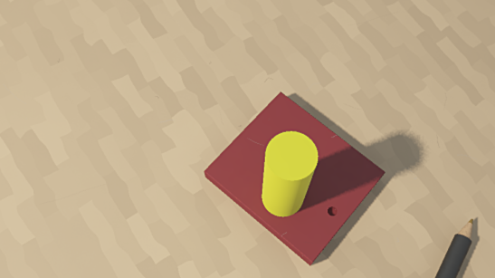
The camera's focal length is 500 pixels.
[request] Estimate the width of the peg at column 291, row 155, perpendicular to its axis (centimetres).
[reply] 2 cm
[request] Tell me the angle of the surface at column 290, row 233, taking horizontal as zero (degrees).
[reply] 0 deg
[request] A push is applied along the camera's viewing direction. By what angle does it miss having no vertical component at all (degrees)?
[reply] 67 deg
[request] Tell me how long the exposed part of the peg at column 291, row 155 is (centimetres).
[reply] 6 cm
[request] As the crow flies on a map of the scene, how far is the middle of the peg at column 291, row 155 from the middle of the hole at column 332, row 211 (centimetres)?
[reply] 3 cm
